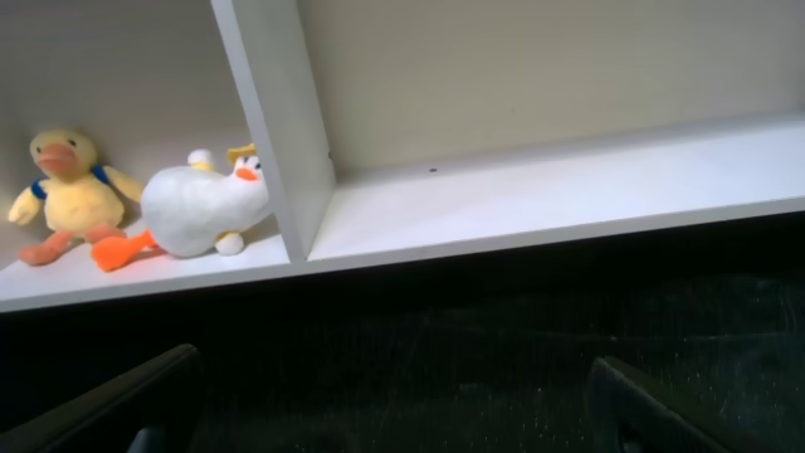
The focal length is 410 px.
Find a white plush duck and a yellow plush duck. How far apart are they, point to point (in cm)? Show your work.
White plush duck: pixel (203, 205), depth: about 32.7 cm
Yellow plush duck: pixel (77, 194), depth: about 39.8 cm
Offset in the image plane: about 15.9 cm
Depth offset = 39.8 - 32.7 = 7.1 cm
Total distance = sqrt(offset in the image plane^2 + depth offset^2) = sqrt(15.9^2 + 7.1^2) = 17.4 cm
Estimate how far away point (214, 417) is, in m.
0.325
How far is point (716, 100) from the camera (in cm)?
46.9
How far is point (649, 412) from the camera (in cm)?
7.7
